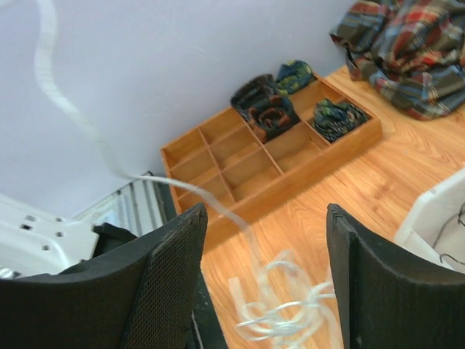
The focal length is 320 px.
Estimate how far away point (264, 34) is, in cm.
63.6
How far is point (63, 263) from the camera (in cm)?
31.4
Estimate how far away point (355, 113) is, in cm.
50.3
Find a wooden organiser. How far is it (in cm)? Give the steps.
Pixel: (251, 172)
Edge pixels: (202, 188), (347, 96)
Apparent size = √((347 - 202)² + (188 - 96)²) = 172 px
True size ≈ 29.3 cm
Distance from the camera = focal length · true size / apparent size = 320 · 29.3 / 172 = 54.5 cm
